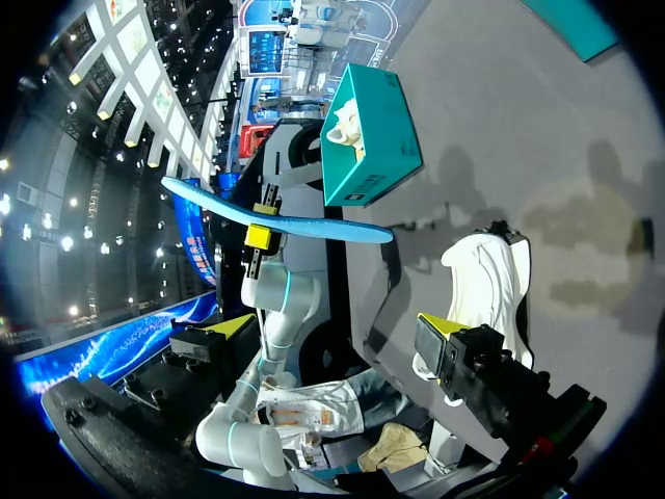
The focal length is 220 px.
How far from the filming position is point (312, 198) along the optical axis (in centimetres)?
282.1

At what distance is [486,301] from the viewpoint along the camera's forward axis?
20.4 cm

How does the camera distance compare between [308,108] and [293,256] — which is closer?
[293,256]

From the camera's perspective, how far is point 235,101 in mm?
5706

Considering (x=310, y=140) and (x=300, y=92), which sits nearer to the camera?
(x=310, y=140)

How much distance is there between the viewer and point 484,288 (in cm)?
21.1

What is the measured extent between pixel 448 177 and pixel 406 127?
0.543 ft

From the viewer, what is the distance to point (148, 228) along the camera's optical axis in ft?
13.440

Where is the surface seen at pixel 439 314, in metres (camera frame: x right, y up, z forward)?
(0.213, -0.157, 0.410)

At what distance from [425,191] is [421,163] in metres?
0.065

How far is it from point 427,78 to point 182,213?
6.399m

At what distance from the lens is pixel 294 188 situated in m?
2.753

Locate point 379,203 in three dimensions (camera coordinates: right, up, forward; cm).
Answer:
(13.0, 11.2, 66.7)

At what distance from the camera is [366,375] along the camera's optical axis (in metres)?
1.193

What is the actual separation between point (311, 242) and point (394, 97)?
236.0 centimetres

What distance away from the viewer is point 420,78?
1.259ft

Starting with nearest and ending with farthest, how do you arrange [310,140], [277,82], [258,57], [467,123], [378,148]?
[467,123] → [378,148] → [310,140] → [258,57] → [277,82]

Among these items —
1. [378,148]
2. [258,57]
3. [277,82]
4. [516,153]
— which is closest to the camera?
[516,153]

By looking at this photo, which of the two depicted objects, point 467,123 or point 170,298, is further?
point 170,298

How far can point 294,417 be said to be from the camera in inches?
37.79

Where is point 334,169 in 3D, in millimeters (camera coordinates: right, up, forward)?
(-13, 253, 777)

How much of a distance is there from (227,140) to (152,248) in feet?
12.958

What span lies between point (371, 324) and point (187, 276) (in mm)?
6280
